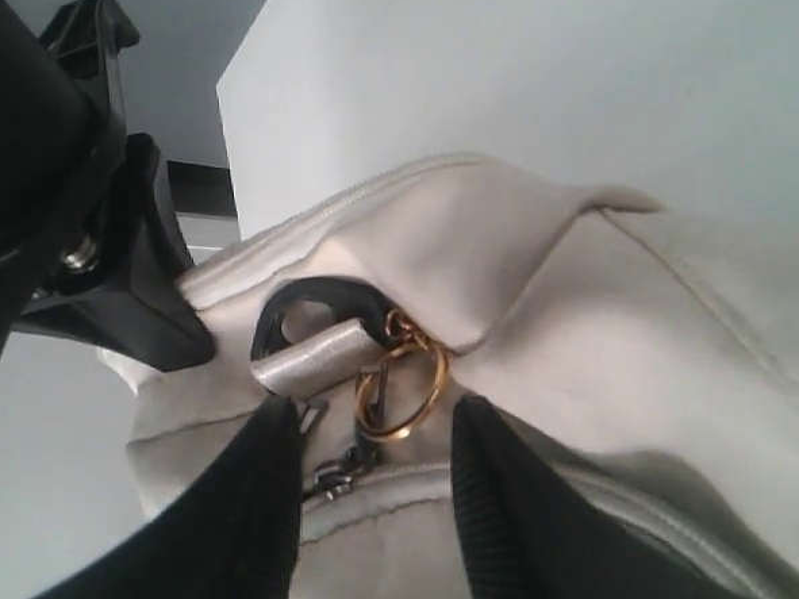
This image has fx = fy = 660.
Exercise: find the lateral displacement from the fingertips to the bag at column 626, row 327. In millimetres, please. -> right 43 mm
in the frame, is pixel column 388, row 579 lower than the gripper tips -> yes
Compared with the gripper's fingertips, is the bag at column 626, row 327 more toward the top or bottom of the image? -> top
